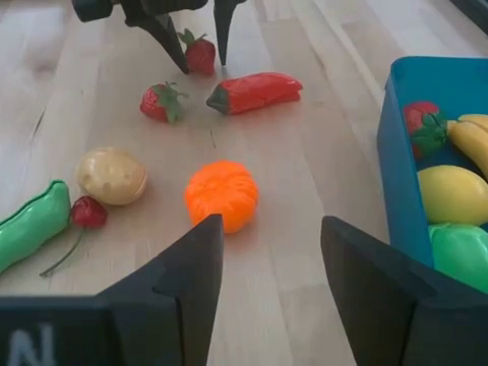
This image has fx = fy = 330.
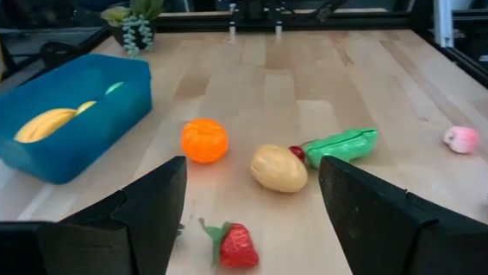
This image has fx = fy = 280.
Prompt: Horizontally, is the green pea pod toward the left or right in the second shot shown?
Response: Right

